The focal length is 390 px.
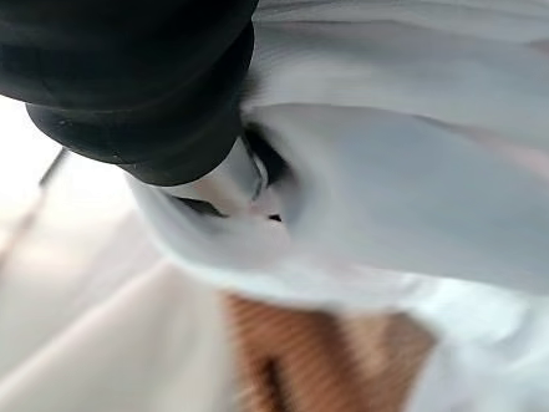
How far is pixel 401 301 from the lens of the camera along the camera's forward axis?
0.192 m

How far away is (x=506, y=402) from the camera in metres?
0.192

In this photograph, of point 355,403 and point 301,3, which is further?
point 355,403

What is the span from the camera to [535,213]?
0.385 ft

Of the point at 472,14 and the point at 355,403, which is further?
the point at 355,403

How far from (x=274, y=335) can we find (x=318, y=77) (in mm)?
228

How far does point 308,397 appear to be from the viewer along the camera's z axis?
25.2 cm

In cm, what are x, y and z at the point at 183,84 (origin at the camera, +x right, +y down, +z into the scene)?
(-1.5, -2.1, 6.5)

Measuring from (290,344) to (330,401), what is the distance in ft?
0.142

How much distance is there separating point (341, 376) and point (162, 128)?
0.867 feet

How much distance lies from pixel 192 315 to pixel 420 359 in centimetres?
16.5

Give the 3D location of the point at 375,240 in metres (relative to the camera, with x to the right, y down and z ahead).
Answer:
(0.030, 0.010, 0.114)

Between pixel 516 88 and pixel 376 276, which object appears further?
pixel 376 276

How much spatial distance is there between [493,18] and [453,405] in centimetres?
19.8

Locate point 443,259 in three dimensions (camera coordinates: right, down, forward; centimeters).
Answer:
(5.1, 1.6, 11.9)

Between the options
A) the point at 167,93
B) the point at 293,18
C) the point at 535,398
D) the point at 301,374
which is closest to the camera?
the point at 167,93

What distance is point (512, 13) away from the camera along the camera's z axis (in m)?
0.092

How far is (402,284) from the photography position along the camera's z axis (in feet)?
0.591

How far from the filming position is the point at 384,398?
10.80 inches

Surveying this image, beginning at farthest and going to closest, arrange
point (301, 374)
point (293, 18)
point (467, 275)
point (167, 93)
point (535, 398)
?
point (301, 374)
point (535, 398)
point (467, 275)
point (293, 18)
point (167, 93)

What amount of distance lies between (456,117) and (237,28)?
63 mm

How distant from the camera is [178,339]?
0.291m

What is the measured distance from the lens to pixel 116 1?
0.155 ft
